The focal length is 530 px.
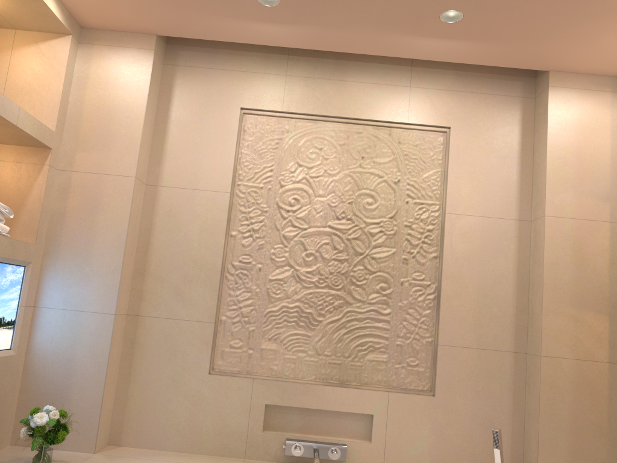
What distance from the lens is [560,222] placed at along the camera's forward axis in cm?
248

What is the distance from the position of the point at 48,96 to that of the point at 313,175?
1296 mm

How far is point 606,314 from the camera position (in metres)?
2.42

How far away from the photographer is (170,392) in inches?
98.6

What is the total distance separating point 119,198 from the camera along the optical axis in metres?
2.49

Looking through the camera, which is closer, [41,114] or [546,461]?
[546,461]

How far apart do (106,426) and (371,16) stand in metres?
2.17

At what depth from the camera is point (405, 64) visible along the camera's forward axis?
2.76 metres

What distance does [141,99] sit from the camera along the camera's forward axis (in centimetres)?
256

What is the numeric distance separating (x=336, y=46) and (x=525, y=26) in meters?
0.84

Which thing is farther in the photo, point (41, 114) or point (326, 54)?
point (326, 54)

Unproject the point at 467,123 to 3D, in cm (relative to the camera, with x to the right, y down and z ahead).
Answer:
(81, -55, 271)

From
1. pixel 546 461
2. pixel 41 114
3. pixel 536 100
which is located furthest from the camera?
pixel 536 100

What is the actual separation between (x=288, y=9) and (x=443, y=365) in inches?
69.2

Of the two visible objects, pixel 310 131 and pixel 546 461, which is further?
pixel 310 131

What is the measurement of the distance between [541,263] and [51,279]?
2251mm

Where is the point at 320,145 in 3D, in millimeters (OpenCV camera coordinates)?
(60, -437, 2717)

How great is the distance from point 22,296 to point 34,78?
1.02m

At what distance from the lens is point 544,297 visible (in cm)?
243

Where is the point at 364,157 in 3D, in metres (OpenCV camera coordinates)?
(0.29, -0.38, 2.71)

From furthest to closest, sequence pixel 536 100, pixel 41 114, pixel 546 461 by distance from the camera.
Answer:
pixel 536 100 → pixel 41 114 → pixel 546 461

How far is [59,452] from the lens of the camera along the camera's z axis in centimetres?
229

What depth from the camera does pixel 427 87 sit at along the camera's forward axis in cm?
274
